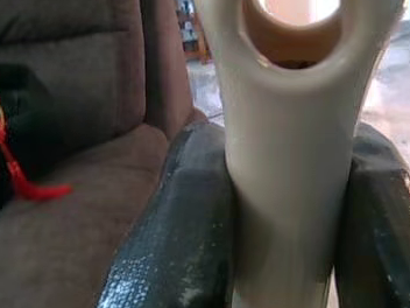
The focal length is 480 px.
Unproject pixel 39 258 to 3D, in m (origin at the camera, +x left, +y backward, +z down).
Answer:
(0.187, -0.564, 0.117)

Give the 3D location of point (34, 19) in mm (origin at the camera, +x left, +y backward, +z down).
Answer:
(302, -856, -240)

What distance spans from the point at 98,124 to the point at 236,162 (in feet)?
2.696

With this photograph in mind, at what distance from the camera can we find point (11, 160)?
2.205 ft

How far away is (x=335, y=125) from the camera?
0.065m

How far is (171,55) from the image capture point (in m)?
1.000

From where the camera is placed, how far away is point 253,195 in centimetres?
7.5

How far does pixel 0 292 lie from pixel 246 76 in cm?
53.3

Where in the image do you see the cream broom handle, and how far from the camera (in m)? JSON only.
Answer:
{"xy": [295, 138], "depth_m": 0.066}

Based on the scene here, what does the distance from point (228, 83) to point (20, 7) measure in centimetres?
88.5

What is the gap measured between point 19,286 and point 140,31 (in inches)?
20.84

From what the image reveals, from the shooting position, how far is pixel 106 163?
2.705ft

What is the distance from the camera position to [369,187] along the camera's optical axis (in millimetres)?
74

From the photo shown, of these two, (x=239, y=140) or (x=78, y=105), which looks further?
(x=78, y=105)

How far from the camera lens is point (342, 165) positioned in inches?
2.87

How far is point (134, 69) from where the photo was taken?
35.23 inches

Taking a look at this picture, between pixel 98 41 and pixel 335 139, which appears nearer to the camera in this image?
pixel 335 139
